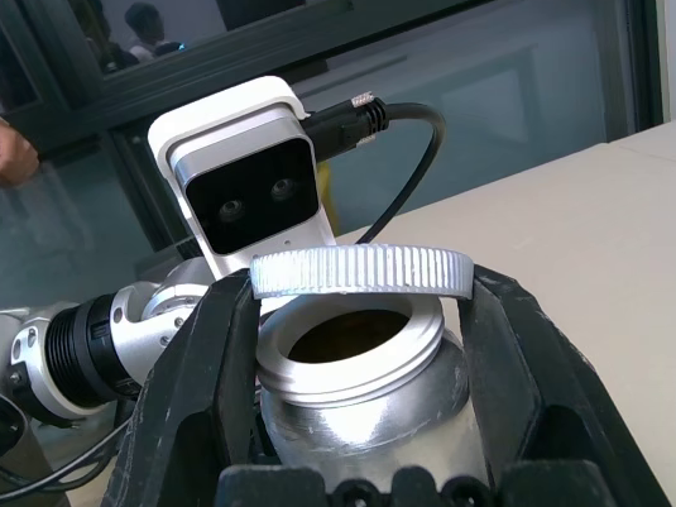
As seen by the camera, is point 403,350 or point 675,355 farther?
point 675,355

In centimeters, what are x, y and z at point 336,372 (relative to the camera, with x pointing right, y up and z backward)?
(0.0, -2.8, -11.7)

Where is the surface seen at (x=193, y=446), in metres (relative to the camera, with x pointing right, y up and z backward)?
(-0.023, -0.031, -0.080)

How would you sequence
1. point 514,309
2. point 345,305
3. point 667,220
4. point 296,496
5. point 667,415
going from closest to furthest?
point 296,496, point 514,309, point 345,305, point 667,415, point 667,220

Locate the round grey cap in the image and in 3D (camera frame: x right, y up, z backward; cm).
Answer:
[362,271], at (0.5, -0.4, -11.5)

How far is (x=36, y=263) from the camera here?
107.0cm

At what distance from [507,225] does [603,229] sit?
102 millimetres

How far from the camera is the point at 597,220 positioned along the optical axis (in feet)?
1.663

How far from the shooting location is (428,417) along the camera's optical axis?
117 mm

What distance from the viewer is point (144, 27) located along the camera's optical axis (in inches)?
36.51

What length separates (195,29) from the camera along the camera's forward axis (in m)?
0.942

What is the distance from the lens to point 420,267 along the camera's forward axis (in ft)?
0.386

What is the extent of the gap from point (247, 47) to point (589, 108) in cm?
80.9

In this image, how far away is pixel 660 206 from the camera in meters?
0.493

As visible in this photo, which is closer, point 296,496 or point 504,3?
point 296,496

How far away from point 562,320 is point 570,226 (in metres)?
0.176

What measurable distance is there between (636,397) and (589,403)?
0.808ft

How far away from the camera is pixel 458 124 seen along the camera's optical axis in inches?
44.85
